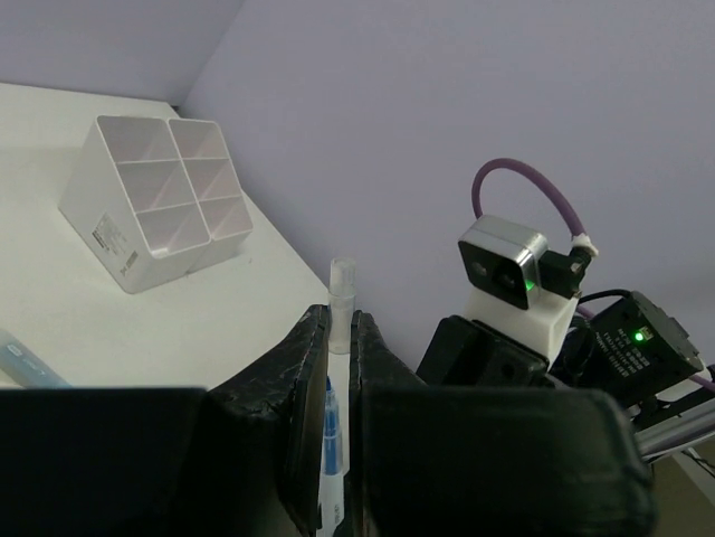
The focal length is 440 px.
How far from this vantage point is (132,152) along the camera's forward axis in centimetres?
52.2

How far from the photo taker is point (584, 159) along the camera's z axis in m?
0.632

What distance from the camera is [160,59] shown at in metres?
0.734

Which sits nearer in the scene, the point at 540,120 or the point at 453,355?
the point at 453,355

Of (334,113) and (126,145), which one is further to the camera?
(334,113)

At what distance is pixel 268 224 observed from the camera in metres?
0.804

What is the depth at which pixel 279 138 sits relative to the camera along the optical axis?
80.3 centimetres

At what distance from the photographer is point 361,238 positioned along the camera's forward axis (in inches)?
31.28

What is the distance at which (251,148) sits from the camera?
0.830 metres

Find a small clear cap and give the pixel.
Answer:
[341, 293]

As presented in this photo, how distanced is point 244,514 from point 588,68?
2.346 ft

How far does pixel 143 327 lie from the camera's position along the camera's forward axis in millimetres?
485

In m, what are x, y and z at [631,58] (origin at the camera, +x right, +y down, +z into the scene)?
(0.367, -0.286, 0.580)

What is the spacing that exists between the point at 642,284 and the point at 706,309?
8.7 centimetres

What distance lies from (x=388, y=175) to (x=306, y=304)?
258 millimetres

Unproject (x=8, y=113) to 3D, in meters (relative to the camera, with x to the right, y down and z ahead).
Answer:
(-0.439, -0.200, 0.546)

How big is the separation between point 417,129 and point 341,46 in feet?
0.616

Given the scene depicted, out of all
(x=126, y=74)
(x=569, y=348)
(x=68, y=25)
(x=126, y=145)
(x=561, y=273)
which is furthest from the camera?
(x=126, y=74)
